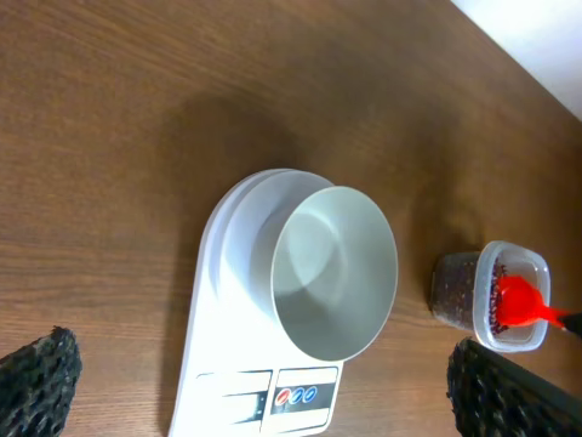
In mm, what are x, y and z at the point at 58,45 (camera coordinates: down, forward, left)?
(-111, 243, 149)

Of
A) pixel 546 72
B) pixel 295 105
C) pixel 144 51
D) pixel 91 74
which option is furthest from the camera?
pixel 546 72

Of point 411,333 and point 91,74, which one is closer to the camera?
point 91,74

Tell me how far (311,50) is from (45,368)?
0.360m

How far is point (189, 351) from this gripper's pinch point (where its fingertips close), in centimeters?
19.9

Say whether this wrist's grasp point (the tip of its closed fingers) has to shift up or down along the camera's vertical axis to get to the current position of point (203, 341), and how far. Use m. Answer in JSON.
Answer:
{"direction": "down", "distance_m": 0.054}

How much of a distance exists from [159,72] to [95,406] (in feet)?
0.776

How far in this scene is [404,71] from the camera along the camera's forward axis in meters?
0.464

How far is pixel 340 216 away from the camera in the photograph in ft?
1.026

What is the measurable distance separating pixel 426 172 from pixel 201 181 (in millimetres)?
296

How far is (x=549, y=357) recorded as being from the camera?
2.311 ft

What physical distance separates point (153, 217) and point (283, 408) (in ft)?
0.620

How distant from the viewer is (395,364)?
1.453ft

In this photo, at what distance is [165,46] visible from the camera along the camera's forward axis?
0.942 feet

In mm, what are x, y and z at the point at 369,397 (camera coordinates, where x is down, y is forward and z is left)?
(188, 416, -82)

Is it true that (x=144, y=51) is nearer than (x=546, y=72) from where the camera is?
Yes

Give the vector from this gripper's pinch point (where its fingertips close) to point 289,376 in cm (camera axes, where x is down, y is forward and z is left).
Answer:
(9.7, 23.1, -0.4)

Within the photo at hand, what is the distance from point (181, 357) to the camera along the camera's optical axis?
29.0cm

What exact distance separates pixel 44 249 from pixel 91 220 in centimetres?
3.3

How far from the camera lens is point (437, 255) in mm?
496

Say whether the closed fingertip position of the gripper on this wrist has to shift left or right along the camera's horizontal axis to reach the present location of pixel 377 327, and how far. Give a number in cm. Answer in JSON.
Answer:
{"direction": "right", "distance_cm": 7.0}

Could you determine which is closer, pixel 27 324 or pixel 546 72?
pixel 27 324

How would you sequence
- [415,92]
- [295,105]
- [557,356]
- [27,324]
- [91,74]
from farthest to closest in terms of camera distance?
[557,356] > [415,92] > [295,105] > [91,74] > [27,324]

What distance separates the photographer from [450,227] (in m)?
0.514

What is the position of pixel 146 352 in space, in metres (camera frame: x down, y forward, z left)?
(0.096, 0.274, 0.103)

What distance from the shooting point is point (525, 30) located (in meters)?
0.570

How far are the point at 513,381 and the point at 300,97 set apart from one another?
0.326 metres
